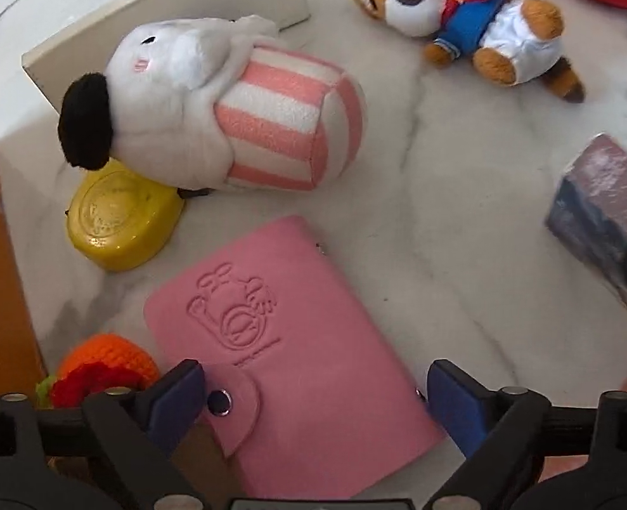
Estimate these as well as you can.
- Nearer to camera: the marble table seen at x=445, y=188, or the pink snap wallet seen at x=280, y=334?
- The pink snap wallet sits closer.
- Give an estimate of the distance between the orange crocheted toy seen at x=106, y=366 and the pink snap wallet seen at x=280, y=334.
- Looks like 60 millimeters.
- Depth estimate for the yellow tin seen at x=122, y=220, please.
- Roughly 188 millimeters.
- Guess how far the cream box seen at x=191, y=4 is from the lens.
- I'd say 208 millimeters.
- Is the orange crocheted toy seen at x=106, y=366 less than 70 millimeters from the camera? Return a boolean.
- false
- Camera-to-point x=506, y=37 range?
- Somewhere near 173 millimeters.
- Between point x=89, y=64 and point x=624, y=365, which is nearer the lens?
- Point x=624, y=365 is nearer.
